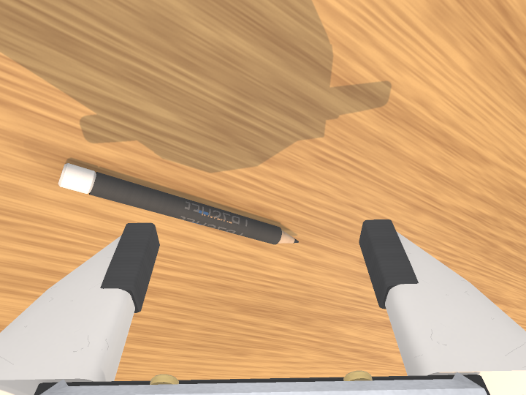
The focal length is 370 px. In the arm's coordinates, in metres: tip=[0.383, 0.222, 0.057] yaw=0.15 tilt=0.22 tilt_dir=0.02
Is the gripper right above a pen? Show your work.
Pen: pixel (169, 205)
Going straight down, the gripper lands at: (225, 129)
Gap right in the picture ~ -0.031 m
Gap up in the picture ~ -0.030 m
Picture right, in the arm's axes = (cos(yaw), sin(yaw)) = (cos(0.15), sin(0.15)) = (0.989, 0.149)
Picture up, in the arm's axes = (-sin(yaw), cos(yaw)) = (-0.149, 0.989)
Move = gap right * picture right + gap up * picture up = -0.031 * (0.989, 0.149) + (-0.030) * (-0.149, 0.989) = (-0.026, -0.034) m
New position = tip + move = (0.383, 0.222) + (-0.026, -0.034) = (0.357, 0.188) m
Distance to move = sqrt((-0.026)**2 + (-0.034)**2) = 0.043 m
Lined up (within 0.02 m)? 0.043 >= 0.02, so no
